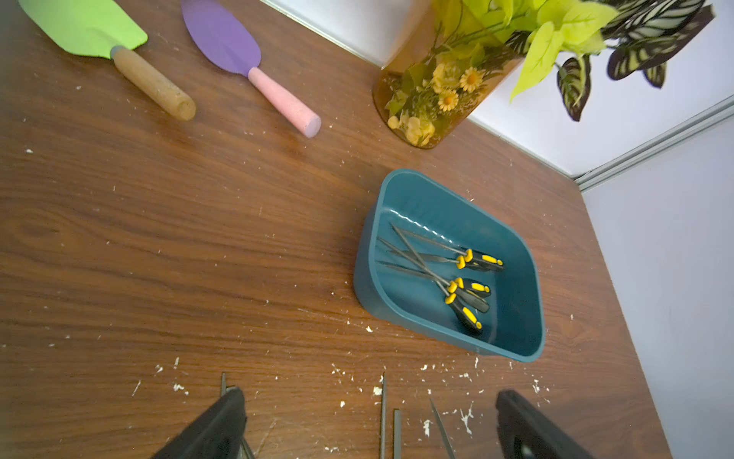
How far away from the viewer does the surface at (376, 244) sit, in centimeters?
about 32.0 centimeters

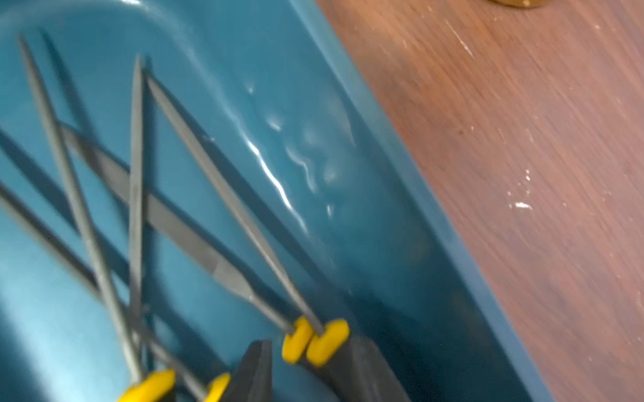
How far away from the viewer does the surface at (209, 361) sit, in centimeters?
about 11.3 centimeters

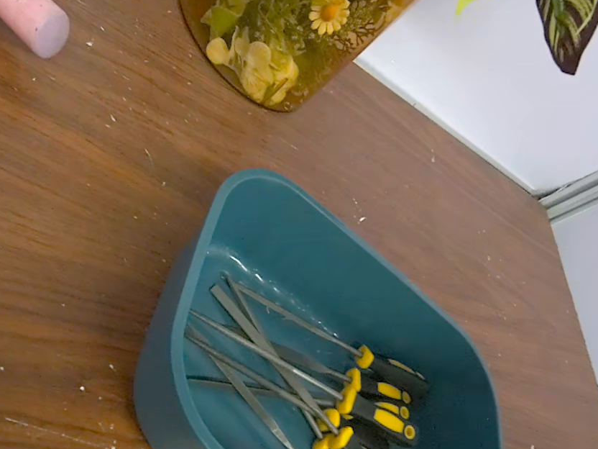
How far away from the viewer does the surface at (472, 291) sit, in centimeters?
about 56.8 centimeters

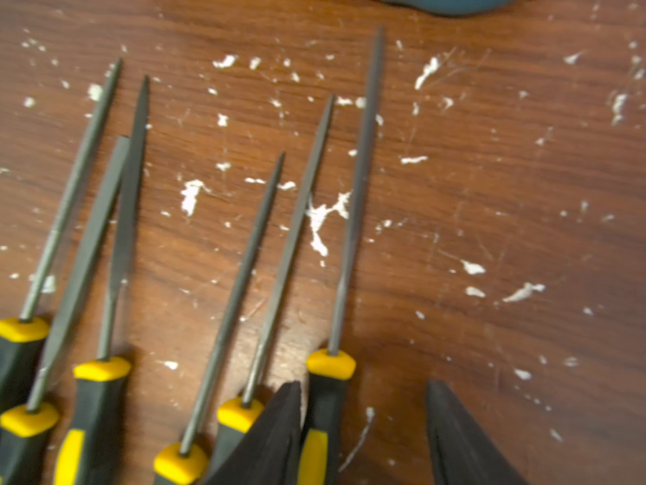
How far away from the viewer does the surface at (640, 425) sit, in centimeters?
about 8.0 centimeters

